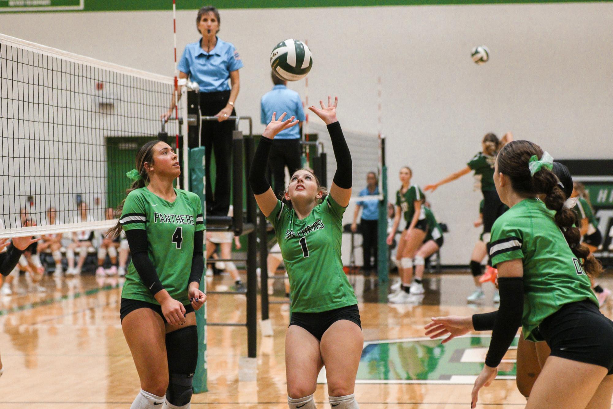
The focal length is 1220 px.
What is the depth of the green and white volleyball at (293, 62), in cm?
781.2
